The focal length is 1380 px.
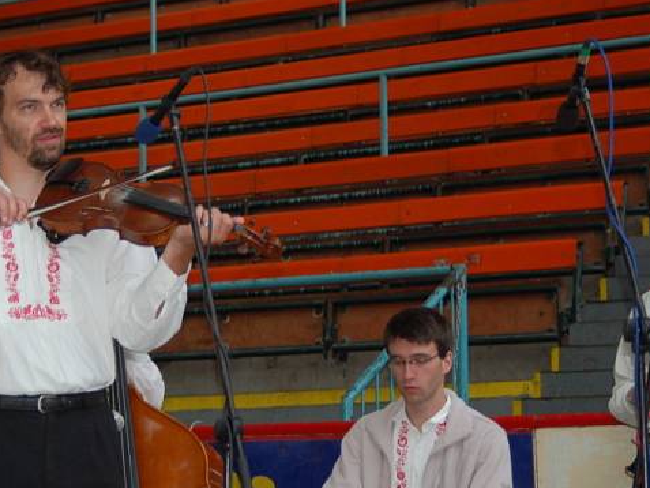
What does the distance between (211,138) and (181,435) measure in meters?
5.47

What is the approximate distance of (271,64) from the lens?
9647 millimetres

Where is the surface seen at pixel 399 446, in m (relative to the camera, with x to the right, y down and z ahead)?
(0.24, 0.66, 4.48)

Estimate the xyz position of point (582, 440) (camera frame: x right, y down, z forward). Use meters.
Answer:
(0.91, 0.70, 4.86)

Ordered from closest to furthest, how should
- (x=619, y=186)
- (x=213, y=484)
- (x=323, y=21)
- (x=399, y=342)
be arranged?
(x=213, y=484), (x=399, y=342), (x=619, y=186), (x=323, y=21)

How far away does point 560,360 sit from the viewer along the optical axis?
6.88 metres

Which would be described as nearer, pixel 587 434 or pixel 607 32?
pixel 587 434

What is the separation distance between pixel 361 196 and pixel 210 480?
14.6 feet

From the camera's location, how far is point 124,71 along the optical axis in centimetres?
1014

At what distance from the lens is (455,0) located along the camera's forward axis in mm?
9714

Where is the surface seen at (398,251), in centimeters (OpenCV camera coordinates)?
(41, 4, 765)

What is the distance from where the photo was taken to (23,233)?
317 cm

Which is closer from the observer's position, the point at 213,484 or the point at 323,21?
the point at 213,484

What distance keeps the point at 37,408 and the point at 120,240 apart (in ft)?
1.92

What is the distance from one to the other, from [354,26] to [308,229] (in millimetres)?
2158

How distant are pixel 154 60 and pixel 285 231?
272 cm

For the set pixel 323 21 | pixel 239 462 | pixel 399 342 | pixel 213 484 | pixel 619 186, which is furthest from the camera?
pixel 323 21

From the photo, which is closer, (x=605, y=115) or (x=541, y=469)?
(x=541, y=469)

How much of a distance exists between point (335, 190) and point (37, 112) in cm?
489

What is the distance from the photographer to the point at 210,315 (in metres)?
2.88

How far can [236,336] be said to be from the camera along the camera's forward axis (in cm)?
781

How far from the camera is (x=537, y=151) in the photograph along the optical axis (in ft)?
25.0

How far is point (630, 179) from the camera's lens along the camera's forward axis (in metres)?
7.46
